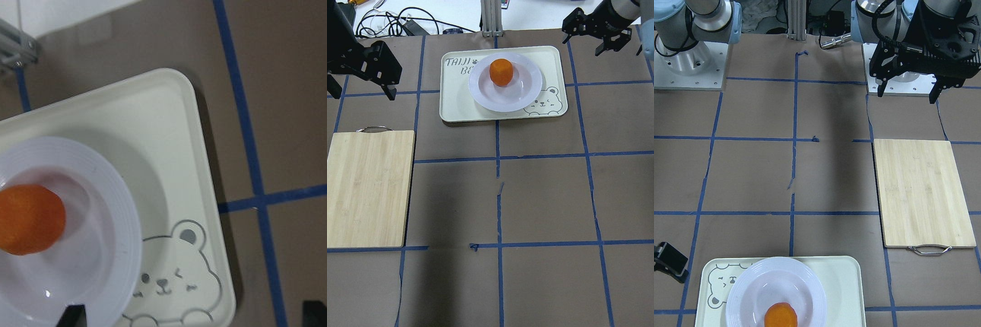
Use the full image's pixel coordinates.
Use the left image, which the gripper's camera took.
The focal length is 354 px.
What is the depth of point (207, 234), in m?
0.341
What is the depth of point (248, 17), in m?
0.338
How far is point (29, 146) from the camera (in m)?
0.376
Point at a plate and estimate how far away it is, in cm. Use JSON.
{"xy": [115, 250], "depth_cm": 36.1}
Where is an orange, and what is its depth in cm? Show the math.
Location: (23, 219)
Edges: (18, 185), (31, 253)
Size in the image = sqrt((31 - 18)^2 + (253 - 185)^2) = 69 px
Physical size: about 7.0 cm
Depth = focal length * physical size / size in the image = 354 * 7.0 / 69 = 35.9 cm
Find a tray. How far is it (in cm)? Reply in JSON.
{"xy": [179, 145], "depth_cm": 35.4}
